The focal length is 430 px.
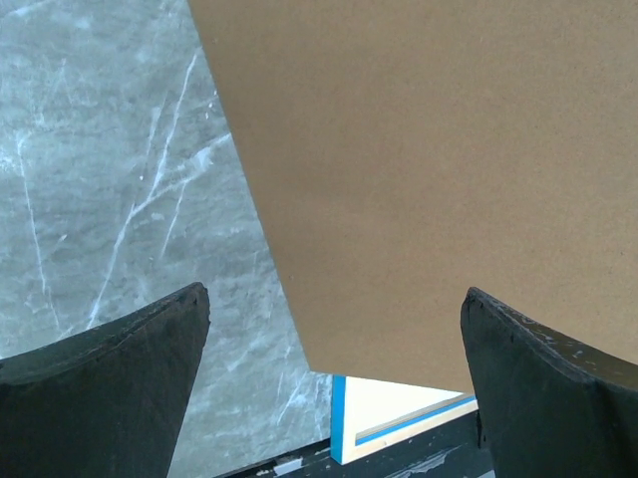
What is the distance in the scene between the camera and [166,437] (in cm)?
11.9

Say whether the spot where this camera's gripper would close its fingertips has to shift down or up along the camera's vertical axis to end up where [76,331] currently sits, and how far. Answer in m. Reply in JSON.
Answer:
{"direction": "down", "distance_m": 0.043}

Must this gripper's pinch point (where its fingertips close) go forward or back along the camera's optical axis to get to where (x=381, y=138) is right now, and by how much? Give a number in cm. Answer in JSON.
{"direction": "forward", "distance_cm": 12.1}

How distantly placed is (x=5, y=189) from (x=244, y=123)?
0.156m

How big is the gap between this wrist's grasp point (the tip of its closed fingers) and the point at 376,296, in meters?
0.183

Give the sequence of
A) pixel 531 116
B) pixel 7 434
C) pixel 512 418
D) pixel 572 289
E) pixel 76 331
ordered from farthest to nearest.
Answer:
1. pixel 76 331
2. pixel 572 289
3. pixel 531 116
4. pixel 512 418
5. pixel 7 434

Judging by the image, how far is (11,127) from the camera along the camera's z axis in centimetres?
26.9

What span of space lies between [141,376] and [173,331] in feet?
0.064

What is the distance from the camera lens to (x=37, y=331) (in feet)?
0.939

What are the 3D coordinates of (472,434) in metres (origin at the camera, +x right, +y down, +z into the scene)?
(0.206, 0.263, 0.558)

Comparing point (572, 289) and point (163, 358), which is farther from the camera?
point (572, 289)

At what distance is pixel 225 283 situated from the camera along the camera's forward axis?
35.2 cm

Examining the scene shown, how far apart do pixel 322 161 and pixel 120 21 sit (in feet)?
0.531

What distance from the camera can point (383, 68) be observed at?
0.251m

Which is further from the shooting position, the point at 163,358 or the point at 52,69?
the point at 52,69

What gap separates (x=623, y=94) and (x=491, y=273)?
12.1cm

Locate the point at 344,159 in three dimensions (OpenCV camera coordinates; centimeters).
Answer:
(1.8, -5.4, 29.2)

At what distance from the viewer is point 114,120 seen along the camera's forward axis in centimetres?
29.8

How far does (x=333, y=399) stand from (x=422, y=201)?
0.808 ft

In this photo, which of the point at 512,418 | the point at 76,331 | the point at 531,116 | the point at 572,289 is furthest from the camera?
the point at 76,331

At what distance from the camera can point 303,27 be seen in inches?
10.61

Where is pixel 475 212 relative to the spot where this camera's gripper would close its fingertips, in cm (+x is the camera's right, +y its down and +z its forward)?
(8.9, -3.4, 10.5)

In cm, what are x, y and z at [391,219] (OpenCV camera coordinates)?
(5.0, -1.3, 29.1)

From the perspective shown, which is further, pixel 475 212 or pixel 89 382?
pixel 475 212

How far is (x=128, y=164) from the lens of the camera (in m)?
0.305

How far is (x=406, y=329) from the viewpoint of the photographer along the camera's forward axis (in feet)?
1.061

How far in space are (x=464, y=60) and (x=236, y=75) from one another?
0.167m
